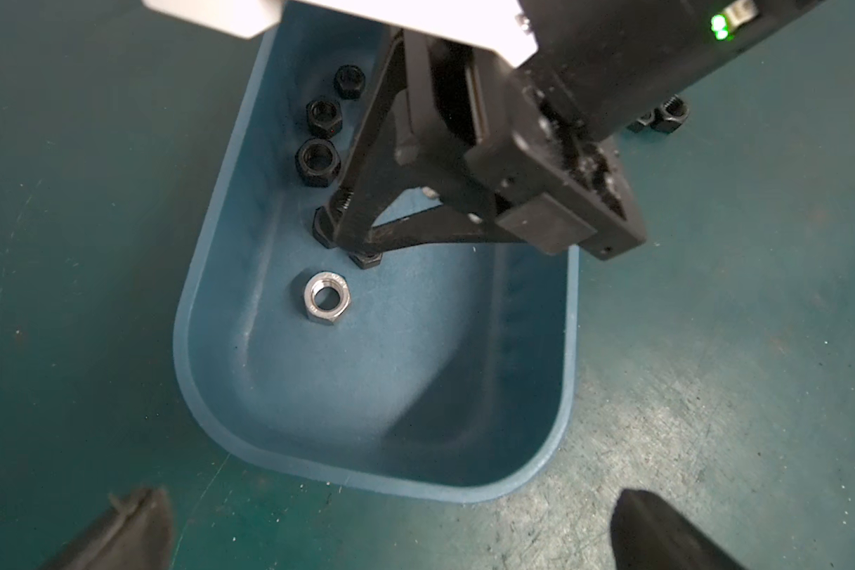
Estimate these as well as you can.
> What's the image-vertical offset of the dark nut at (345, 88) from the gripper's line in the wrist camera in centimetres?
Up 4 centimeters.
> sideways offset the dark nut at (345, 88) vs gripper
I need it in centimetres.
Left 3 centimeters.
> How far is the silver nut at (326, 282) from the end of the gripper fingers in centimetres?
16 centimeters.
> I'm trying to aim at the black nut at (317, 155) — tell me the sideways and up/down shift. I need it in centimetres.
Left 4 centimeters, up 1 centimeter.
